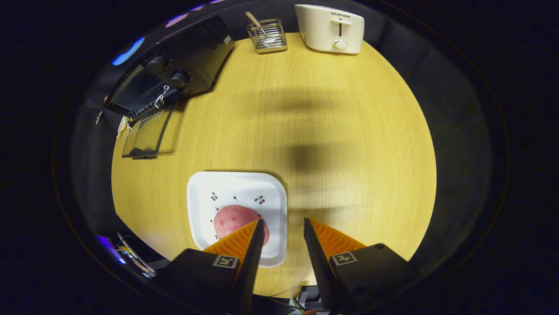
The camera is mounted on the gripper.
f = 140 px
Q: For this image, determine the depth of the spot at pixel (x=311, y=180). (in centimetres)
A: Maybe 17.5 centimetres.
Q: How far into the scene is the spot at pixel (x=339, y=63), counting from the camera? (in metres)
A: 0.192 metres from the camera.
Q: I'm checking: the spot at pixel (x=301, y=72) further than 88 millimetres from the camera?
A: Yep.
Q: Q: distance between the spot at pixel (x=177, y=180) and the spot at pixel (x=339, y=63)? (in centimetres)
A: Somewhere around 39.5 centimetres.
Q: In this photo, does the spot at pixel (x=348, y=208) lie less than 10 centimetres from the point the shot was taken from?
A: Nope.
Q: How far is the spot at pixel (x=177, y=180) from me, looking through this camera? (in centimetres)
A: The camera is 21.0 centimetres from the spot at pixel (x=177, y=180).
